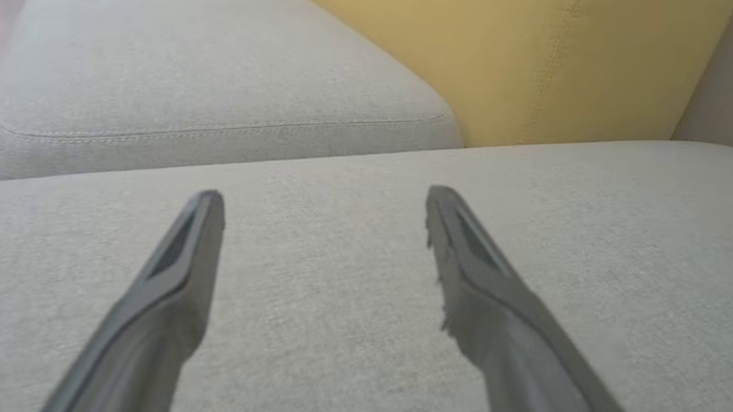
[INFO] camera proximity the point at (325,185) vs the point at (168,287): point at (168,287)
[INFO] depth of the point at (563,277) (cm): 31.0
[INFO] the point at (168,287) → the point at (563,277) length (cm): 27.2
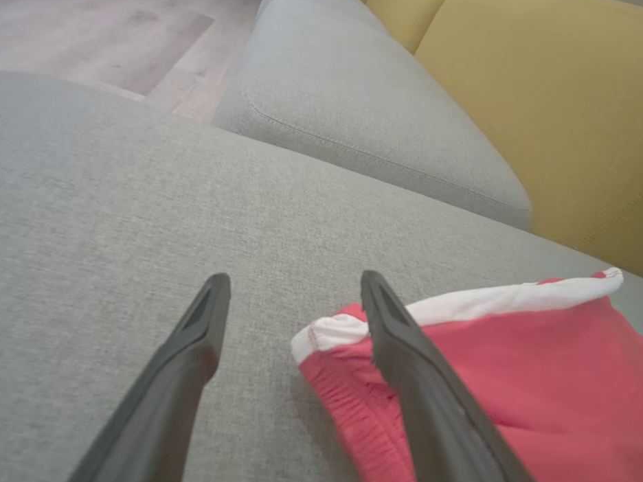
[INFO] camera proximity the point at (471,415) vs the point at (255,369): point at (471,415)
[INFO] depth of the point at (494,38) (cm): 93.8
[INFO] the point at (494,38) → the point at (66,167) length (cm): 108.9
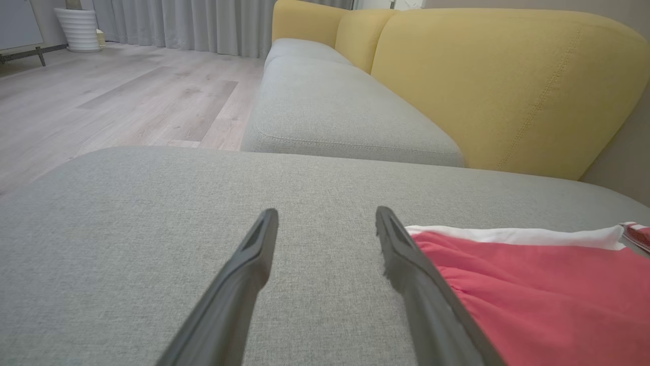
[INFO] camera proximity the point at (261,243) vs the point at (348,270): point at (261,243)
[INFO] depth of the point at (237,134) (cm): 127.0
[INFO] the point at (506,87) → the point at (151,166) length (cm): 74.2
